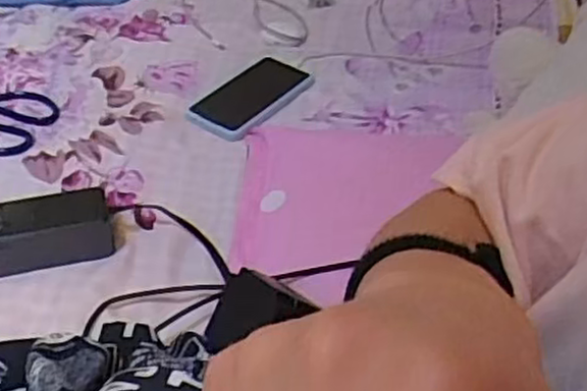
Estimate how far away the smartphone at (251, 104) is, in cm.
90.0
